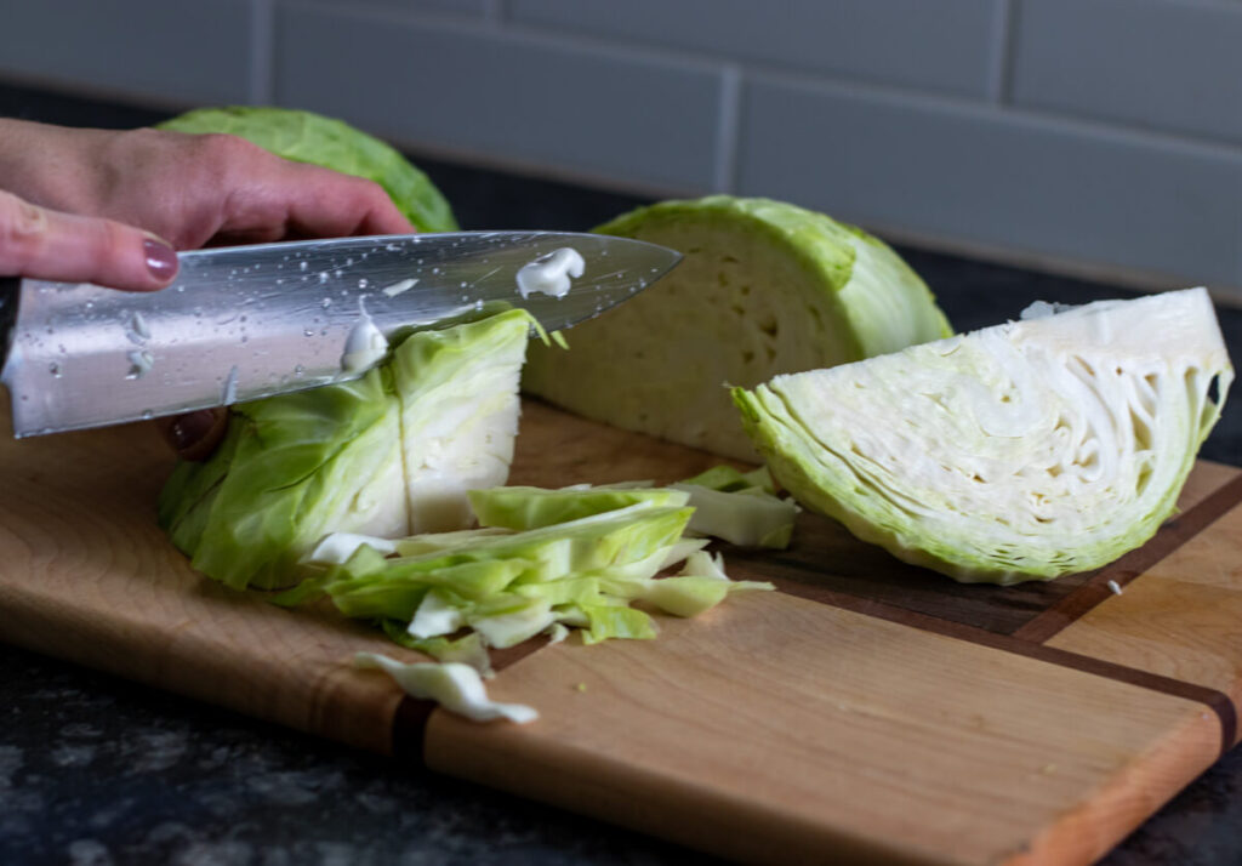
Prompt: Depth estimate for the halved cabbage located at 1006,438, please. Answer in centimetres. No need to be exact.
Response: 81 centimeters

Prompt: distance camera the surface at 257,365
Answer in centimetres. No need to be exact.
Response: 79 centimeters

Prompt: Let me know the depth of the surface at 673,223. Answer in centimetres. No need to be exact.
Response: 91 centimeters

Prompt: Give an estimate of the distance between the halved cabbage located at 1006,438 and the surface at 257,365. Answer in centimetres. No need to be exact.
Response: 25 centimeters

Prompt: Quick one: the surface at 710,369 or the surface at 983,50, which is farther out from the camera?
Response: The surface at 983,50

